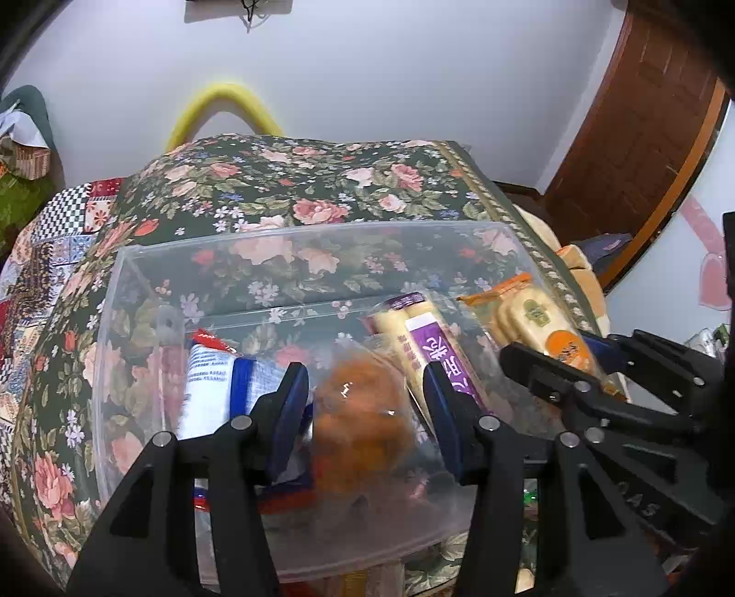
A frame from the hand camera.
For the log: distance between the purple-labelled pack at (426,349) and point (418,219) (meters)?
0.207 meters
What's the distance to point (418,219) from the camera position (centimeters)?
33.0 centimeters
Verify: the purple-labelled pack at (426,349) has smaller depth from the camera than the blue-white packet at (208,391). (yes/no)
no
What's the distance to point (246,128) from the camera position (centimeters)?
97.2 centimeters
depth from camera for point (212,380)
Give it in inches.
4.6 inches
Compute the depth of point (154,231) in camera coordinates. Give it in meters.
0.210 meters
